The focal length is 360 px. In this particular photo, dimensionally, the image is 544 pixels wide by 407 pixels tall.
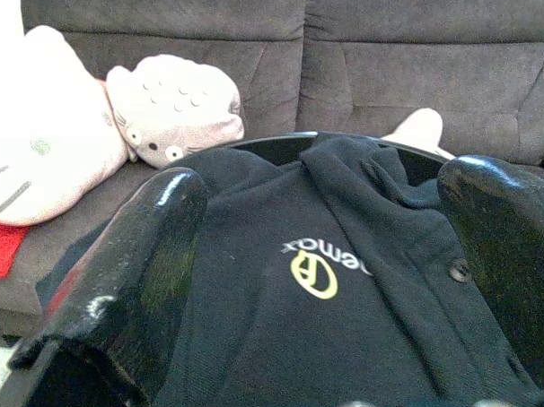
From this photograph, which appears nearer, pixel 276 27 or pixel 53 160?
pixel 53 160

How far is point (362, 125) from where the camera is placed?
972 millimetres

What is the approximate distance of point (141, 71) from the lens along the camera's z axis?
82.8cm

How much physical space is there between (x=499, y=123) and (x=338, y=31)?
0.486 meters

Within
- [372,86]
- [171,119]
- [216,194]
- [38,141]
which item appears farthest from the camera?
[372,86]

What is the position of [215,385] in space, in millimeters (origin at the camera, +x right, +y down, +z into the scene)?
(-19, 63, 126)

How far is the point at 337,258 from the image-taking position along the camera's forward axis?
19.6 centimetres

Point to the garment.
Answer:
(255, 326)

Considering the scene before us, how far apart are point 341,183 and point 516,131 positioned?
945mm

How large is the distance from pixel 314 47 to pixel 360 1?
16.4 centimetres

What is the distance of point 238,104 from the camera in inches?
34.06

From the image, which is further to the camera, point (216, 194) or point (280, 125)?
point (280, 125)

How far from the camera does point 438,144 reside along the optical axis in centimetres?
95.1

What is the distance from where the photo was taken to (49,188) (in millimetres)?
685

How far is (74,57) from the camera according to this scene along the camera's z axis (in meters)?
0.848

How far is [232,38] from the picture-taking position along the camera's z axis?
39.15 inches

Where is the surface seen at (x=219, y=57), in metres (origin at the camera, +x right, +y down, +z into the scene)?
(-0.145, -0.403, 0.997)

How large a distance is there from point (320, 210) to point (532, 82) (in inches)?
39.17
